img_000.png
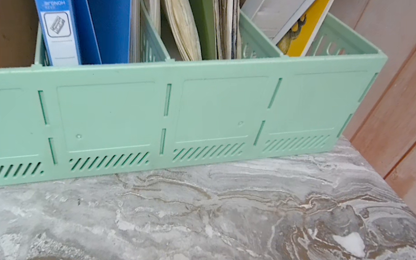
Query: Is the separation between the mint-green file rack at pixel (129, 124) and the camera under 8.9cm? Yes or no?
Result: no
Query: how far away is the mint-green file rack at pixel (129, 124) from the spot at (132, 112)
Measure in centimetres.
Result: 0.9cm
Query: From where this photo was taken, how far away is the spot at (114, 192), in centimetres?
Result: 22.3cm
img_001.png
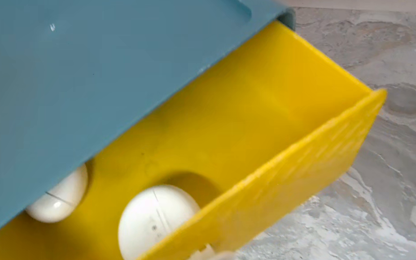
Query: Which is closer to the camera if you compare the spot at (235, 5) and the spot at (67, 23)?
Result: the spot at (235, 5)
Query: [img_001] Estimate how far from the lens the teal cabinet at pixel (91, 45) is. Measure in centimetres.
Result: 16.5cm
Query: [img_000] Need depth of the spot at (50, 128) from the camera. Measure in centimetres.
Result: 18.4cm
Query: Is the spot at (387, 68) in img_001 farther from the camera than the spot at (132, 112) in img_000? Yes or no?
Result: yes
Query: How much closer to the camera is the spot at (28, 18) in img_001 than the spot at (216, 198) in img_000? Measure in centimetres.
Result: 4.6cm
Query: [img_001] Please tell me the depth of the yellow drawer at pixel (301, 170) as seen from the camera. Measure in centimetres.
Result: 13.0cm
